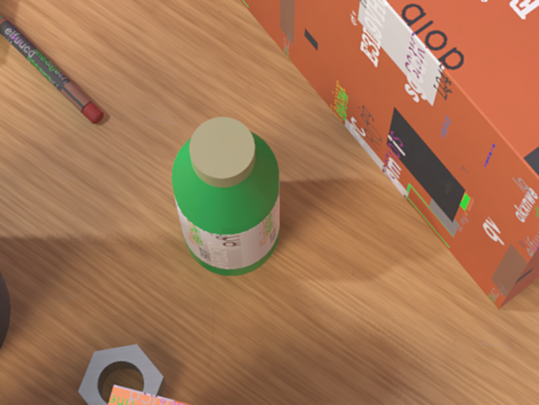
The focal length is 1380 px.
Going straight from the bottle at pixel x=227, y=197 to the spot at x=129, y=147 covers 140 mm.
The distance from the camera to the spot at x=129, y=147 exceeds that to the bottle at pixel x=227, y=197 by 124 mm.
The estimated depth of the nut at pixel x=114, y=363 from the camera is 717 mm.
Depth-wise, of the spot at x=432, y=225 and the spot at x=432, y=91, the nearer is the spot at x=432, y=91.
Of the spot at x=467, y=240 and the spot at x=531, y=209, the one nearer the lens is the spot at x=531, y=209.
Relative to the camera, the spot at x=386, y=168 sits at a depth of 755 mm.
